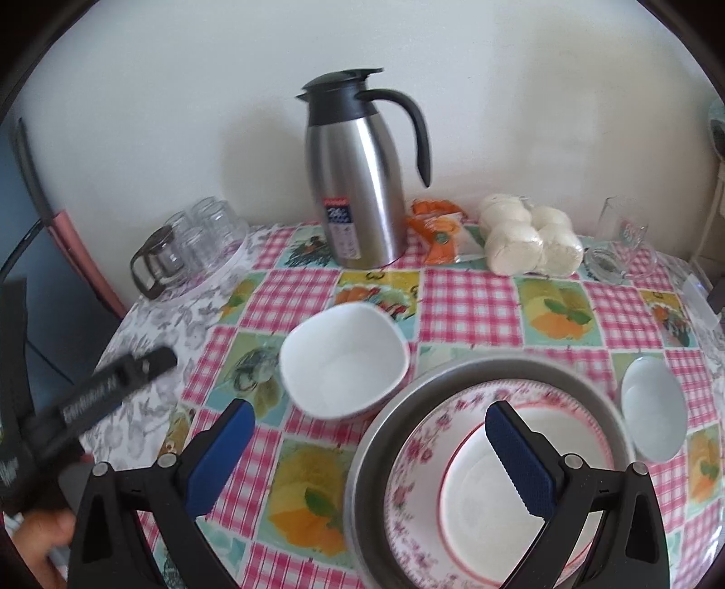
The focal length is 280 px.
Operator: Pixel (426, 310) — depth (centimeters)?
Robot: ~33.1 centimeters
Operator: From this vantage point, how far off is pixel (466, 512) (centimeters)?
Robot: ~16.5 centimeters
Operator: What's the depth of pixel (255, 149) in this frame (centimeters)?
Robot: ~43.7 centimeters
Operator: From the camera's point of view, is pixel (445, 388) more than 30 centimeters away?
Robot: No
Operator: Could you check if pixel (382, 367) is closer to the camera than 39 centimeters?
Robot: Yes
